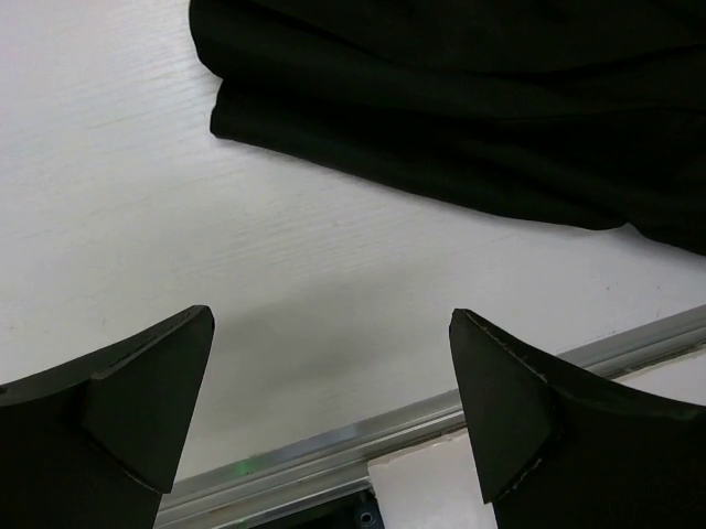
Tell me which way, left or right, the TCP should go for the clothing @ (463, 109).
In the photo, the clothing @ (463, 109) is found to the right of the gripper.

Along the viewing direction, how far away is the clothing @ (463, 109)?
Looking through the camera, the clothing @ (463, 109) is about 7.9 inches away.

